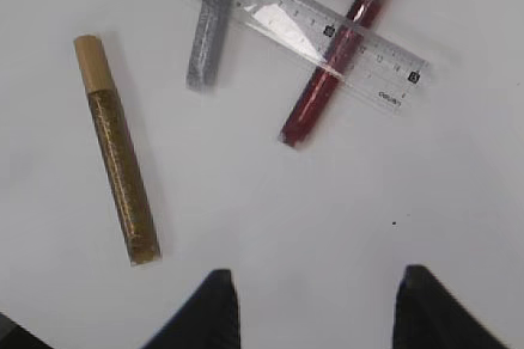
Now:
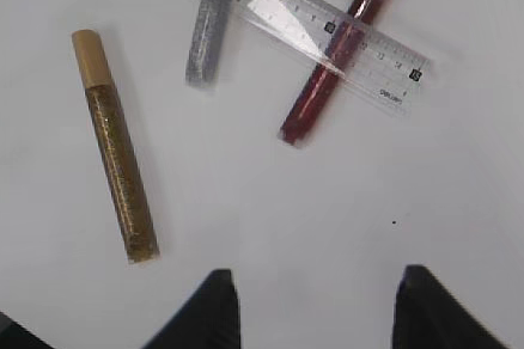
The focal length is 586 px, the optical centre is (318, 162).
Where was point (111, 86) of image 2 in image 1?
[113, 91]
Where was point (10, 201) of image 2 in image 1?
[13, 204]
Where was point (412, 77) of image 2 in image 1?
[410, 79]
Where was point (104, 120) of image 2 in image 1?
[106, 123]
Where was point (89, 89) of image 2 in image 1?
[91, 93]
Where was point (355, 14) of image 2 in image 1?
[354, 18]
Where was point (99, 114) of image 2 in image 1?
[101, 118]
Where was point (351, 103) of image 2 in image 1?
[350, 106]
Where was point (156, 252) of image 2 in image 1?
[157, 254]
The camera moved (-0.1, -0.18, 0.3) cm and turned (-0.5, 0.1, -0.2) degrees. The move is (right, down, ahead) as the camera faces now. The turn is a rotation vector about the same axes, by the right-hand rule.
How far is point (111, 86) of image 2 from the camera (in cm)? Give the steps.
Same point in image 1: (113, 91)
Lens distortion: small
With the camera's turn undone = (113, 91) rotated by (0.5, -0.1, 0.2) degrees = (112, 85)
Disparity in x = 112 - 111 = 1 px, too small to triangulate
Estimated depth ~ 32.5 cm
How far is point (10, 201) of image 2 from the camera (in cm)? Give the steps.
Same point in image 1: (13, 204)
Lens distortion: small
With the camera's turn undone = (13, 204) rotated by (0.5, -0.1, 0.2) degrees = (12, 198)
Disparity in y = 198 - 201 = -3 px, too small to triangulate
Estimated depth ~ 34.1 cm
